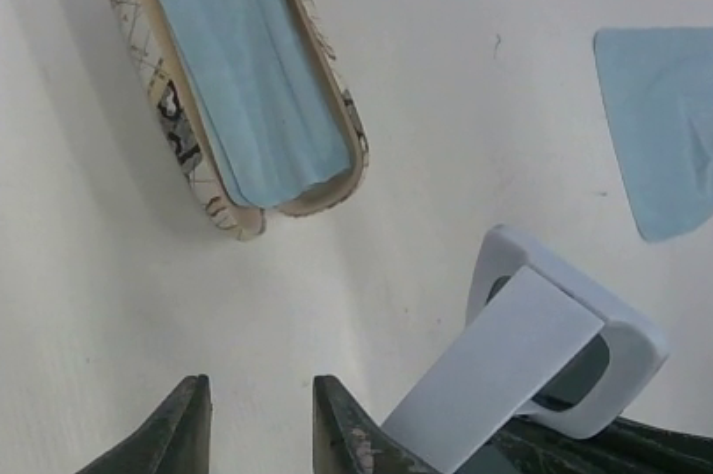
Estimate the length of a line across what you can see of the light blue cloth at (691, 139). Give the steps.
Real size: about 12.8 cm
Edge pixels: (664, 29), (711, 216)
Apparent size = sqrt((711 - 664)^2 + (216 - 29)^2) = 193 px
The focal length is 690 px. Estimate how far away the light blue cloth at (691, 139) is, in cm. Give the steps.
Depth = focal length * real size / apparent size = 690 * 12.8 / 193 = 45.8 cm
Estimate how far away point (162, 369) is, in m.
0.321
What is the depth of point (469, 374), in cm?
13.3
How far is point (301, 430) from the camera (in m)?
0.340
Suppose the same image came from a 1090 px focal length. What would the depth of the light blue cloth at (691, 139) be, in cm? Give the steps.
Depth = focal length * real size / apparent size = 1090 * 12.8 / 193 = 72.3 cm
